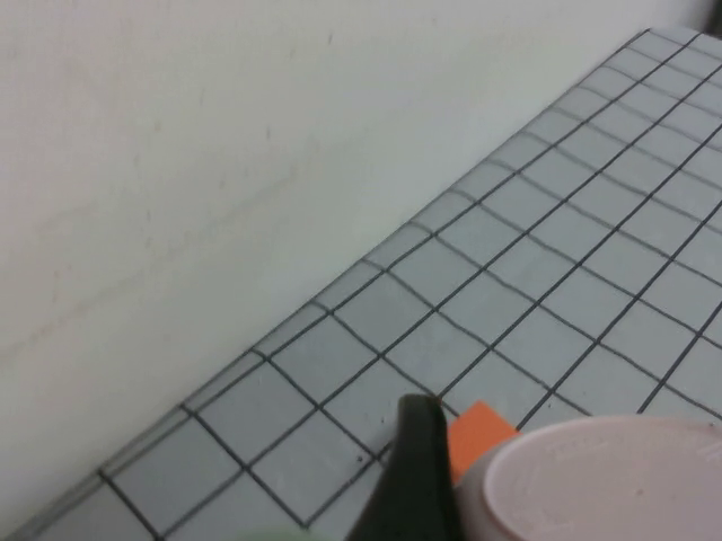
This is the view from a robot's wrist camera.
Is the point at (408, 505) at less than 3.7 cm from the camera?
nope
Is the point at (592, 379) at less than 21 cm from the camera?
nope
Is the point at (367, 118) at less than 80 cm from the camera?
yep
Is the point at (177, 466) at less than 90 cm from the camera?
yep
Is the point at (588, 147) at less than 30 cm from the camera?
nope
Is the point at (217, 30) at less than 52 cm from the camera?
yep
